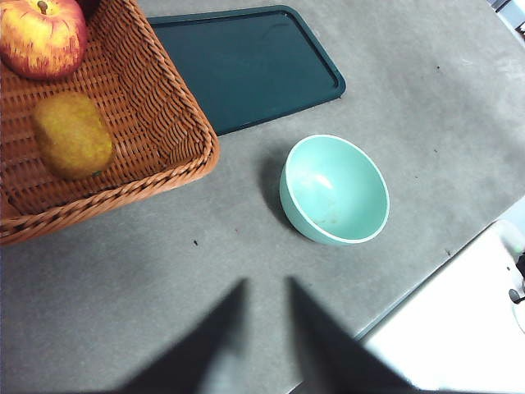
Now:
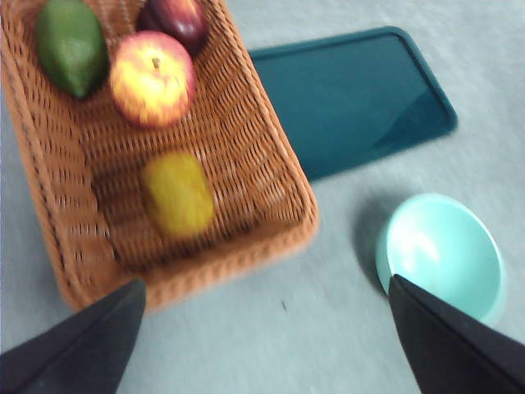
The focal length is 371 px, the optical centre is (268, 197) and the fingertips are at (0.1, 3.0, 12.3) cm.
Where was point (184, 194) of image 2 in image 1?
[79, 127]
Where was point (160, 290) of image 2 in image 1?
[55, 216]
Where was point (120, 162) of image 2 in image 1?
[10, 113]
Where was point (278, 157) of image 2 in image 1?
[176, 99]
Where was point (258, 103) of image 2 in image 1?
[153, 51]
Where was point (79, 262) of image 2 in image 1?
out of view
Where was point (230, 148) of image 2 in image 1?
[130, 102]
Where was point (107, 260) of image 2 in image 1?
[1, 202]
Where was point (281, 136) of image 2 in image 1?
[179, 82]
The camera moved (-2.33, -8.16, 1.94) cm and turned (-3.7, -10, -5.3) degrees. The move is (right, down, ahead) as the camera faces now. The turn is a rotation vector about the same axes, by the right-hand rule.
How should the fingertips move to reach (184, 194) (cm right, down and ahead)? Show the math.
Same point in image 1: (79, 127)
Lens distortion: small
With the camera's turn undone = (79, 127) rotated by (3.7, 10, 5.3) degrees = (160, 94)
Shift in y = 94 - 194 = -100 px
Pixels from centre = 94 - 197 = -103 px
Depth = (focal length × move down - pixels from centre × move ahead) / shift = (371 × (-8.16) - (-103) × 1.94) / (-100) = (-3027.36 - (-199.82)) / (-100) = -2827.54 / (-100) = 28.3 cm
Right of the camera = (x - centre x) × depth / focal length = (184 - 268) × 28.3 / 371 = -6.4 cm
Down from the camera = (y - centre y) × depth / focal length = (194 - 197) × 28.3 / 371 = -0.2 cm
Offset = (right, down, depth) - fingertips = (-6.4, -0.2, 28.3) - (0.1, 3.0, 12.3) = (-6.5, -3.2, 16.0) cm
Is that point where the fingertips would close? no
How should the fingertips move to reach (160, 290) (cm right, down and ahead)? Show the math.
Same point in image 1: (55, 216)
Lens distortion: small
With the camera's turn undone = (55, 216) rotated by (3.7, 10, 5.3) degrees = (134, 176)
Shift in y = 176 - 290 = -114 px
Pixels from centre = 176 - 197 = -21 px
Depth = (focal length × move down - pixels from centre × move ahead) / shift = (371 × (-8.16) - (-21) × 1.94) / (-114) = (-3027.36 - (-40.74)) / (-114) = -2986.62 / (-114) = 26.2 cm
Right of the camera = (x - centre x) × depth / focal length = (160 - 268) × 26.2 / 371 = -7.6 cm
Down from the camera = (y - centre y) × depth / focal length = (290 - 197) × 26.2 / 371 = 6.6 cm
Offset = (right, down, depth) - fingertips = (-7.6, 6.6, 26.2) - (0.1, 3.0, 12.3) = (-7.7, 3.6, 13.9) cm
Is that point where the fingertips would close? no
